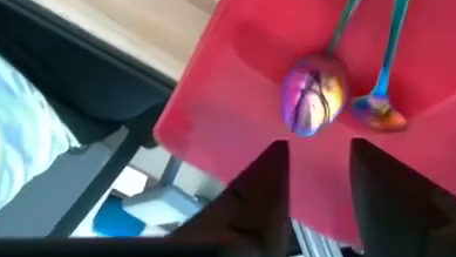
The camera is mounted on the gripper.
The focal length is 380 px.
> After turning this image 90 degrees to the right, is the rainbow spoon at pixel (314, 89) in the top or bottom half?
Bottom.
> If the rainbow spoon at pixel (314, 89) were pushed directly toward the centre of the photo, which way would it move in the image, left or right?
Left.
